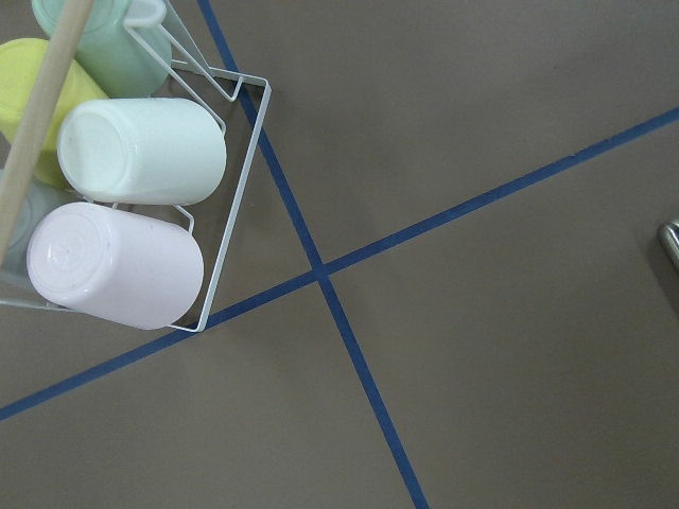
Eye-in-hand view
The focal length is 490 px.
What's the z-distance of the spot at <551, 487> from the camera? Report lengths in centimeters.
About 37.6 cm.
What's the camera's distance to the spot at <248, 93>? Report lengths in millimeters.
The depth is 445 mm.
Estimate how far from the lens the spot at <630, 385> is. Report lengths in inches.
Somewhere near 15.1 in.
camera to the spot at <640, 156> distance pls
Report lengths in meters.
I'd say 0.409 m.
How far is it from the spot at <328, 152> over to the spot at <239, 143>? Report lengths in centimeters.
About 8.0 cm apart.
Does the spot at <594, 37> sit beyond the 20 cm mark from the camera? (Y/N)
Y
